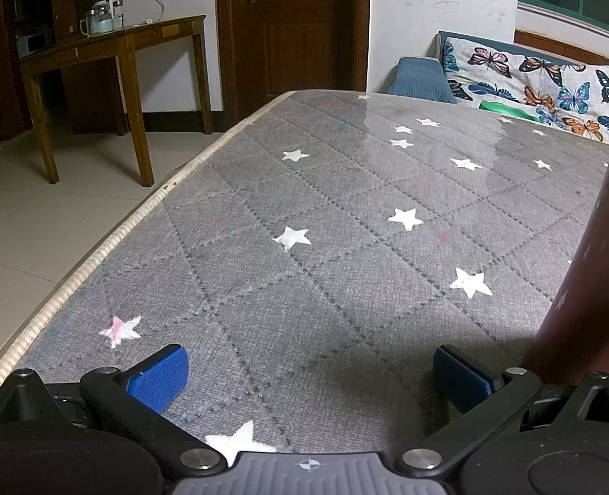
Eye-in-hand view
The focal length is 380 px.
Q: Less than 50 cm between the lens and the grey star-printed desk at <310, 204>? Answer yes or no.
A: Yes.
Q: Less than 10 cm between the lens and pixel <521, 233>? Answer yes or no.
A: No.
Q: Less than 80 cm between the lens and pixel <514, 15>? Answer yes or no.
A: No.
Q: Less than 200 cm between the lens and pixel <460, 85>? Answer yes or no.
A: Yes.
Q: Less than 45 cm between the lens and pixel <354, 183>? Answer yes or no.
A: Yes.
